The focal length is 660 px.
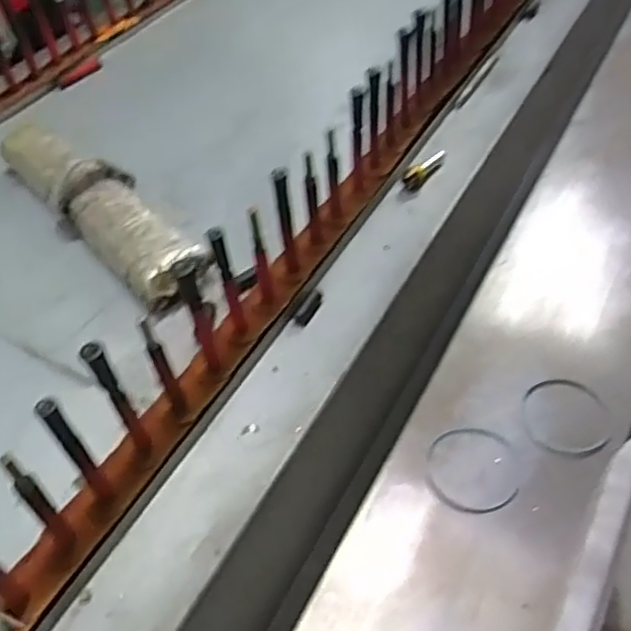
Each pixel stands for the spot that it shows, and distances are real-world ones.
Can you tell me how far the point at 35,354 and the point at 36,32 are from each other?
0.641 meters

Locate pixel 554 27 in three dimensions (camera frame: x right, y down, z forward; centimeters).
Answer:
(38.7, -46.7, 104.9)

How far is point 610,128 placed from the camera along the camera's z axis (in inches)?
40.59

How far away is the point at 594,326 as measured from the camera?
2.846ft

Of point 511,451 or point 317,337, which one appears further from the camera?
point 511,451

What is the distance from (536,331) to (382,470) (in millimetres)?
293

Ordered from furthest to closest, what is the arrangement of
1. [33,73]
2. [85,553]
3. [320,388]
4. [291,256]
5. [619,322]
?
[33,73] → [619,322] → [291,256] → [320,388] → [85,553]

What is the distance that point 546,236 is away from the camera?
3.212 ft

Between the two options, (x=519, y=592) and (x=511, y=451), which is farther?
(x=511, y=451)

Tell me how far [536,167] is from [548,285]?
27.9cm

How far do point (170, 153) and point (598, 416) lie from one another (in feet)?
2.200

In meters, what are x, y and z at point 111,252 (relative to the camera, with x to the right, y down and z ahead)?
(-0.241, -0.075, 0.783)

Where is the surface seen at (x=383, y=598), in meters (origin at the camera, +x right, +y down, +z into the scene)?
(0.071, 0.293, 0.699)

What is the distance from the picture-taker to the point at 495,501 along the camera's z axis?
0.756 metres

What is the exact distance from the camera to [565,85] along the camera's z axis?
3.709 feet

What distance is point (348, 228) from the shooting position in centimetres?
79.8

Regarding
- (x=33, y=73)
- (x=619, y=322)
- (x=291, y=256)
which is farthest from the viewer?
(x=33, y=73)

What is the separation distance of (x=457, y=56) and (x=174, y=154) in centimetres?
44.3

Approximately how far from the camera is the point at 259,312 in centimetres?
72.1

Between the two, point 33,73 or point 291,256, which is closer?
point 291,256

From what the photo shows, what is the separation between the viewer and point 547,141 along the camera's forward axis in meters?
1.132

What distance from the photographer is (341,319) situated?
2.362ft

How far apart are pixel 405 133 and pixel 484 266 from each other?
0.782 feet
